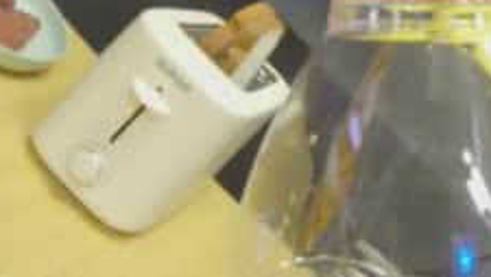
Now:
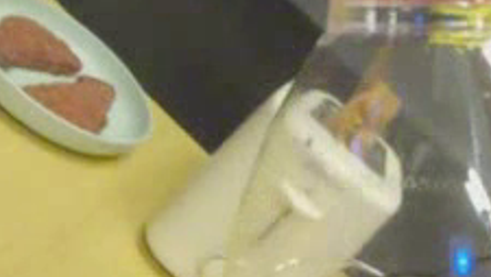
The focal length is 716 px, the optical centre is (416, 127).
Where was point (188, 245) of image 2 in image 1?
[65, 137]
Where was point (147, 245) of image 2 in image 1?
[33, 139]
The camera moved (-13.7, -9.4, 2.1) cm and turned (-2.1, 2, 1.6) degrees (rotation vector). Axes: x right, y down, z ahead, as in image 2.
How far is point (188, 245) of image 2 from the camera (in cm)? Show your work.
Match in image 1: (65, 137)
Lens distortion: too large to triangulate
Depth ≈ 45.4 cm
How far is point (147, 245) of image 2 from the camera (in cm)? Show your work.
Match in image 1: (33, 139)
Lens distortion: too large to triangulate
Depth ≈ 46.2 cm
